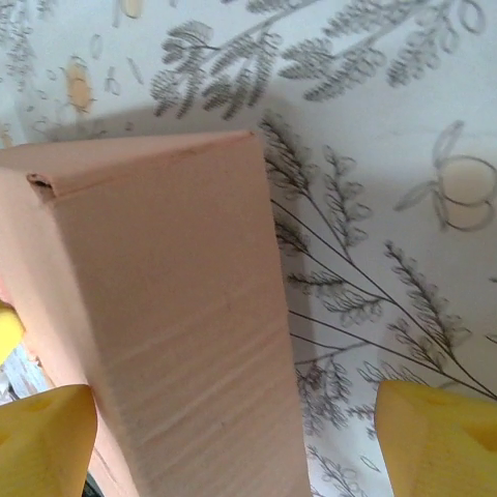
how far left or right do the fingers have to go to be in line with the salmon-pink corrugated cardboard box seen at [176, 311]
Just about 1.2 cm to the left.
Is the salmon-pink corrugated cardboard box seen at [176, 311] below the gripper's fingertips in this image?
No.
